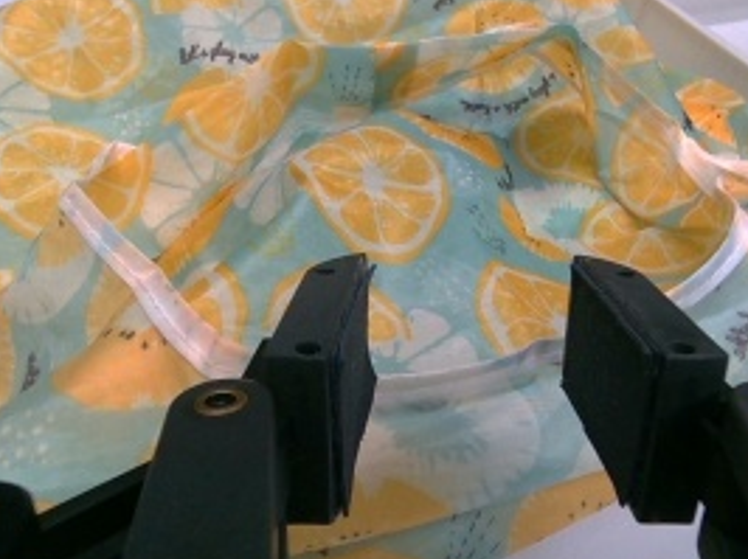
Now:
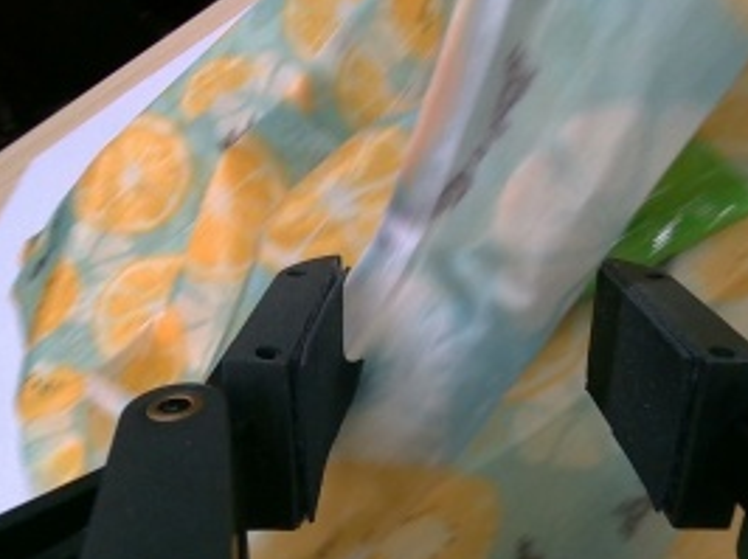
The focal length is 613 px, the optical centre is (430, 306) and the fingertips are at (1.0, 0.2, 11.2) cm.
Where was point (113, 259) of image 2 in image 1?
[26, 112]
